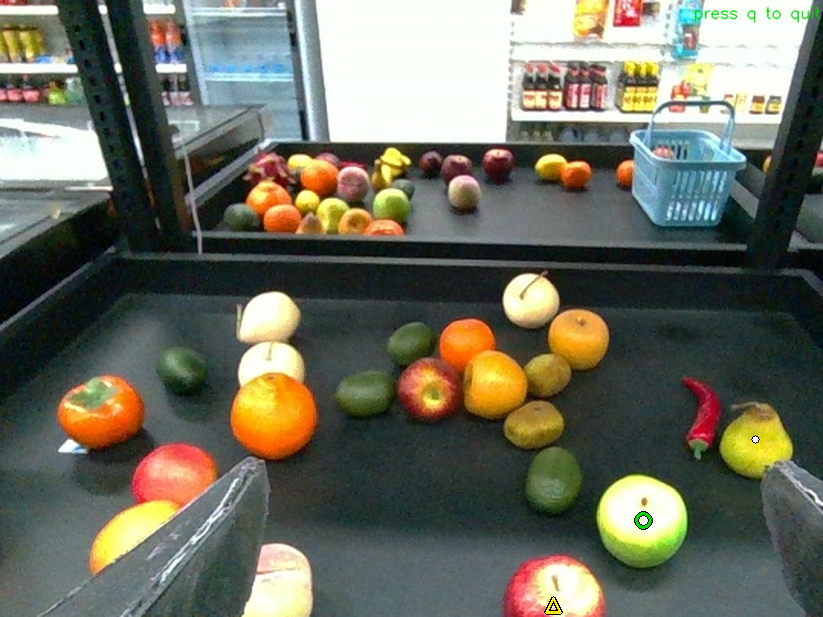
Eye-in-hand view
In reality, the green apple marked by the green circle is 8.6 cm wide.
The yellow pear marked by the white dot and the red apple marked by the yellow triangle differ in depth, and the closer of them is the red apple.
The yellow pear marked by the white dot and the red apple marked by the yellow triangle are 33.8 cm apart.
